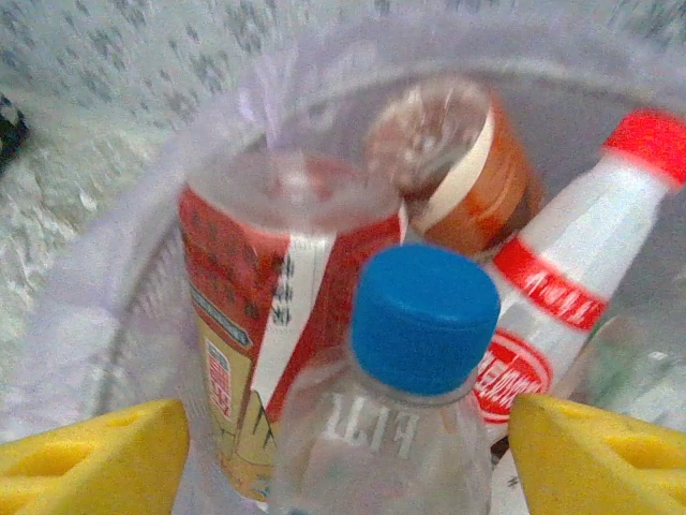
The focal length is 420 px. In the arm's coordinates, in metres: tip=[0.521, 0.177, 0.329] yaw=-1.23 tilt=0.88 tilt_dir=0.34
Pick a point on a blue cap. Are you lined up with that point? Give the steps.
Blue cap: at (427, 305)
Where the gripper would land if lowered vertically: (349, 416)
Gap right in the image ≈ 0.015 m
Gap up in the image ≈ 0.017 m
Image right, in the arm's axes = (cos(yaw), sin(yaw)) = (cos(-1.23), sin(-1.23)) = (0.334, -0.942)
Image up, in the arm's axes = (-sin(yaw), cos(yaw)) = (0.942, 0.334)
Move = gap right × image right + gap up × image up = 0.015 × (0.334, -0.942) + 0.017 × (0.942, 0.334) = (0.021, -0.008) m
New position = tip + move = (0.521, 0.177) + (0.021, -0.008) = (0.542, 0.169) m
Length of the move = √(0.021² + (-0.008)²) = 0.022 m
Lined up (within 0.02 m)? 0.022 ≥ 0.02, so no
